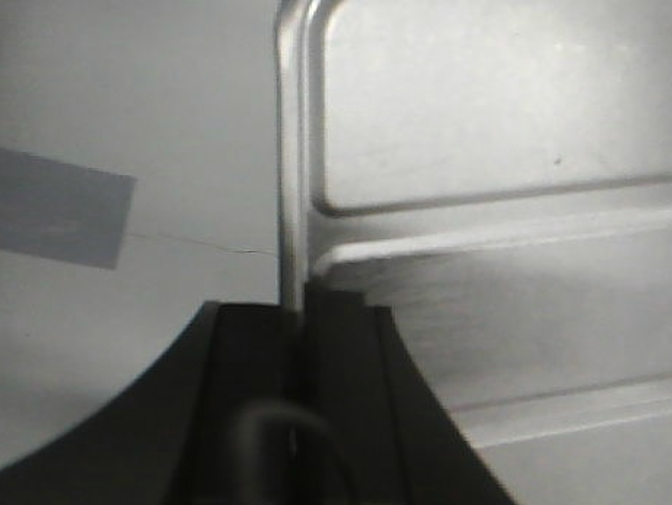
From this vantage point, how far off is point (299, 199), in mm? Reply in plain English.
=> About 125 mm from the camera.
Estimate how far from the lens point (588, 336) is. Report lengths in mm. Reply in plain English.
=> Roughly 174 mm.
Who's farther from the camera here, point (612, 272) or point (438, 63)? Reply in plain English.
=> Point (612, 272) is further.
